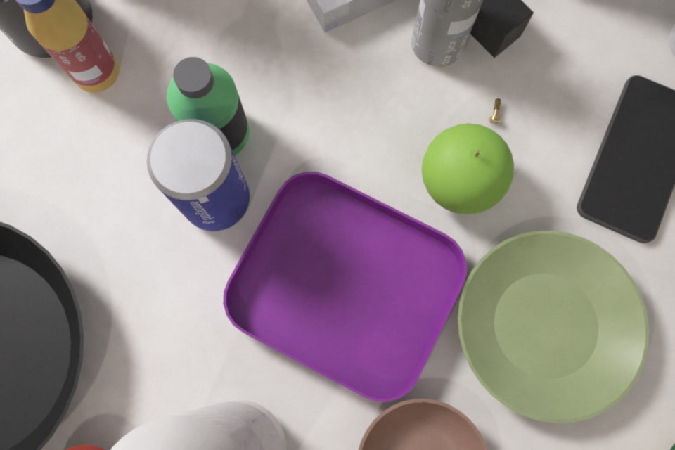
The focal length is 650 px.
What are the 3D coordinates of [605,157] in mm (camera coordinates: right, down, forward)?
(257, -65, 624)

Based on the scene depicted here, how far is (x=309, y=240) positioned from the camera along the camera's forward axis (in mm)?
609

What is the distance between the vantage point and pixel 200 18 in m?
0.663

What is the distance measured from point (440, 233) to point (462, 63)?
185mm

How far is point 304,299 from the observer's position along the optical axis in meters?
0.597

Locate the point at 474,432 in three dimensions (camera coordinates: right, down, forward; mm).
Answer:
(116, 175, 549)

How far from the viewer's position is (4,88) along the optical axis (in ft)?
2.116

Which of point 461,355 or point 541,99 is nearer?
point 461,355

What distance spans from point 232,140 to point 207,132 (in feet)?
0.292

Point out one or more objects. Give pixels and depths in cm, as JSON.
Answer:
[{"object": "bolt", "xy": [496, 113], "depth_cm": 63.3}, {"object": "plate", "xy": [553, 326], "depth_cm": 59.2}]

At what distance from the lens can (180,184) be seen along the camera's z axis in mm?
497

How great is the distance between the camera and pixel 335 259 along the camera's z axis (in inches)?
23.84

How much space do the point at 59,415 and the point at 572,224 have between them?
1.595ft

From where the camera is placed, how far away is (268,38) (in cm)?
65.9

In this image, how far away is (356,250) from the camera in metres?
0.608

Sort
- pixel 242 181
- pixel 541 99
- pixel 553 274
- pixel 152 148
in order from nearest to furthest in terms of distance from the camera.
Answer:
pixel 152 148, pixel 242 181, pixel 553 274, pixel 541 99

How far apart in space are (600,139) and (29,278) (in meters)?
0.558

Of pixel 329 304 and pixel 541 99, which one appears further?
pixel 541 99
